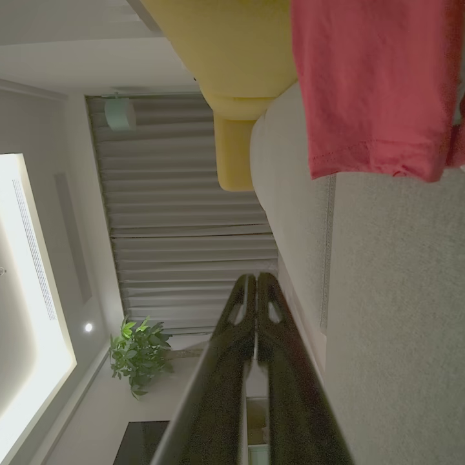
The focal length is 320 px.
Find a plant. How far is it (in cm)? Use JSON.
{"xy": [139, 347], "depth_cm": 335.5}
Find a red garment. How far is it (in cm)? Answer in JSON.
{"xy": [378, 47], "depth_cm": 16.4}
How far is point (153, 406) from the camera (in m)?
3.13
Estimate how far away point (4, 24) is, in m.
1.46
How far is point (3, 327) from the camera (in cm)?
260.9
